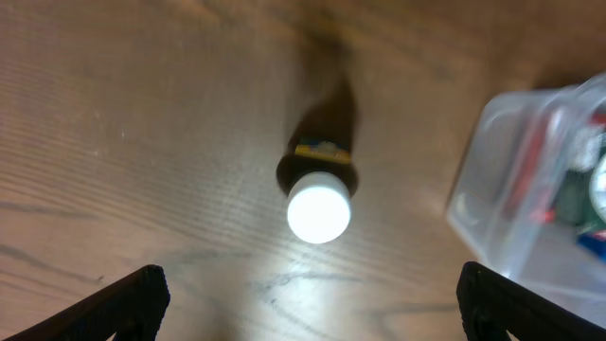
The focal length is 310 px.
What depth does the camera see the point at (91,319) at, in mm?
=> Roughly 64 millimetres
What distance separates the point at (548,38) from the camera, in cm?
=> Roughly 22.4 centimetres
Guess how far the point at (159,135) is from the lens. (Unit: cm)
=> Roughly 25.2 centimetres
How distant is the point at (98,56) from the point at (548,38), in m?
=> Roughly 0.343 metres
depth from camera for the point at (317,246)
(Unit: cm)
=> Roughly 27.3 centimetres
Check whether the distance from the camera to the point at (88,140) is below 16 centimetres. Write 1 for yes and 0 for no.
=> 0
